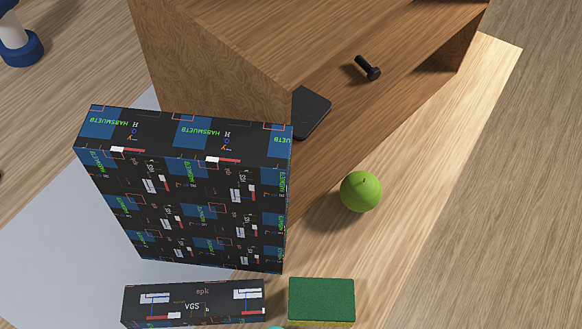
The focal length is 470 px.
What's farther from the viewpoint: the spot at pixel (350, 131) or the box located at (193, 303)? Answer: the spot at pixel (350, 131)
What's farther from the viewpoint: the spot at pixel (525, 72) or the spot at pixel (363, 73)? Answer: the spot at pixel (525, 72)
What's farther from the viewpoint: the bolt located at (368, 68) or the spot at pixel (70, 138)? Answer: the spot at pixel (70, 138)
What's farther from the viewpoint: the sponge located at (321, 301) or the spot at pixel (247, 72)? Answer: the sponge located at (321, 301)
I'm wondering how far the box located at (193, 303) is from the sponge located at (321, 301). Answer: 16.3 cm
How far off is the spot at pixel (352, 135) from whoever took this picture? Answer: 78.8 cm
